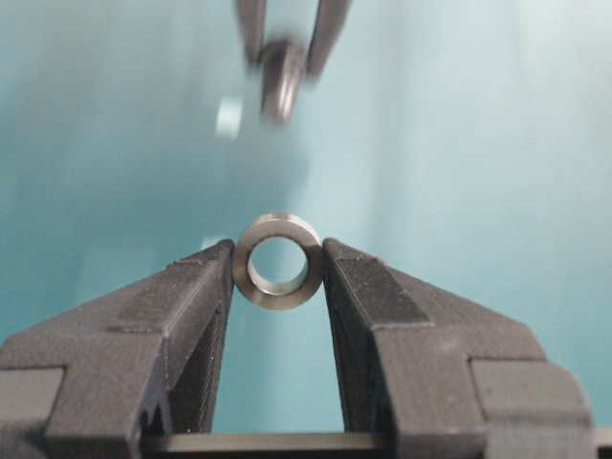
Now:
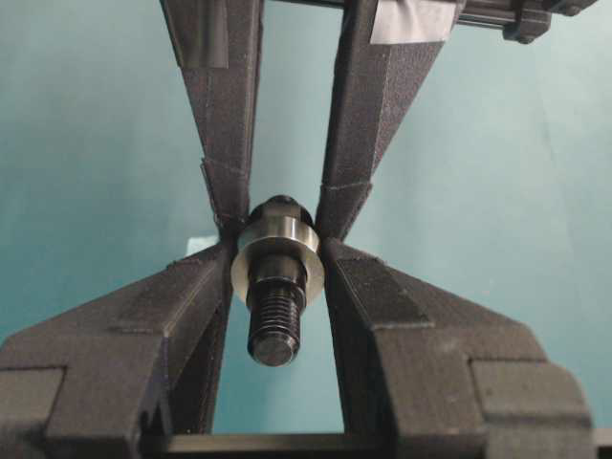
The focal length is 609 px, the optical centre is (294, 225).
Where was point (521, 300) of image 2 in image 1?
[482, 189]
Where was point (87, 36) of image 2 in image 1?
out of view
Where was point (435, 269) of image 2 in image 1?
[412, 163]
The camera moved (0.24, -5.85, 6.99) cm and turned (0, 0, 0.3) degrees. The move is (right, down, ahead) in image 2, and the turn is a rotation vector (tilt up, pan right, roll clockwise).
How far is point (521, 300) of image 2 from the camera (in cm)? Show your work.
Same point in image 1: (482, 189)
Lens distortion: small
Without the rotation = (482, 189) rotated by (0, 0, -0.3) degrees = (482, 188)
Disparity in y = 188 - 300 = -112 px
Pixels from centre = 188 - 225 = -37 px
Depth = (focal length * move down - pixels from centre * move ahead) / disparity = (609 * (-5.85) - (-37) * 6.99) / (-112) = (-3562.65 - (-258.63)) / (-112) = -3304.02 / (-112) = 29.5 cm
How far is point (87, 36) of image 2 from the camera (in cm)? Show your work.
Same point in image 1: out of view, so can't triangulate
Depth by eye: about 32.2 cm
